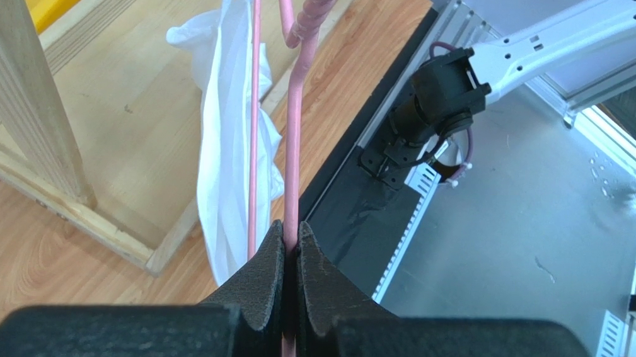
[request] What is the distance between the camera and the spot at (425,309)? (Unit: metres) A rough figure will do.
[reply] Its depth is about 0.53 m.
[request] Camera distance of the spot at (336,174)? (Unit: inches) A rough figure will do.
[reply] 21 in, roughly.
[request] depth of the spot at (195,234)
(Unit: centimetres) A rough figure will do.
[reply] Depth: 45 cm.
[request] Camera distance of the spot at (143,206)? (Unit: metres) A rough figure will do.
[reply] Estimated at 0.43 m.
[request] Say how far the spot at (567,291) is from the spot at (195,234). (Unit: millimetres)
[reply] Somewhere around 549 mm.
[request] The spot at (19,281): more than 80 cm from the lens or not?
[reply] No.
